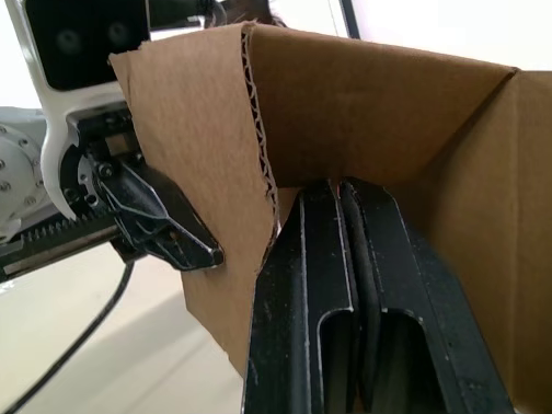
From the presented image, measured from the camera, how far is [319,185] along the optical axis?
84 millimetres

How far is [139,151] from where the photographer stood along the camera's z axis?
0.552ft

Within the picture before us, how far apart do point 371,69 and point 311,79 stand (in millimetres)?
14

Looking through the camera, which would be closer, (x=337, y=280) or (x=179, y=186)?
(x=337, y=280)

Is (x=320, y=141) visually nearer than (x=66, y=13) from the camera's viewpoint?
Yes

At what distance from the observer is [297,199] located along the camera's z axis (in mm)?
80

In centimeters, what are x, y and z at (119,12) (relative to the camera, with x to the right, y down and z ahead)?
(-5.6, -7.0, 15.4)

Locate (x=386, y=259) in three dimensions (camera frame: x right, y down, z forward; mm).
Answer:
(17, 8, 65)

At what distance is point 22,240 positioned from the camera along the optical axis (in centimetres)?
16.3

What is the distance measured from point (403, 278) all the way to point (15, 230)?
0.232 meters

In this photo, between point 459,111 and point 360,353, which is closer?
point 360,353

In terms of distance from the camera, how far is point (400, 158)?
0.338 ft

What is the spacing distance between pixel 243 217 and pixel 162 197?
0.048 metres

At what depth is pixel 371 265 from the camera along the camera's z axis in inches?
2.55

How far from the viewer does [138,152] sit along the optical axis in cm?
16.9

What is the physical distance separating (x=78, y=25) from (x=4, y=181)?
0.107m

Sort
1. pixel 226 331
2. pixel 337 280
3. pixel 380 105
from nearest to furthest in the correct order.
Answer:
pixel 337 280, pixel 380 105, pixel 226 331

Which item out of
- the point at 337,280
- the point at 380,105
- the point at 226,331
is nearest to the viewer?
the point at 337,280

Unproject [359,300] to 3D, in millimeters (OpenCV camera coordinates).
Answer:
(12, 14, 64)

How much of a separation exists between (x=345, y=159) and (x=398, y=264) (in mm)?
41

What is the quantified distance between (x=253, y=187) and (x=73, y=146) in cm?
11.8

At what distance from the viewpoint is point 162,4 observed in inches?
6.60

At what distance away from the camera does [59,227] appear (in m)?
0.170
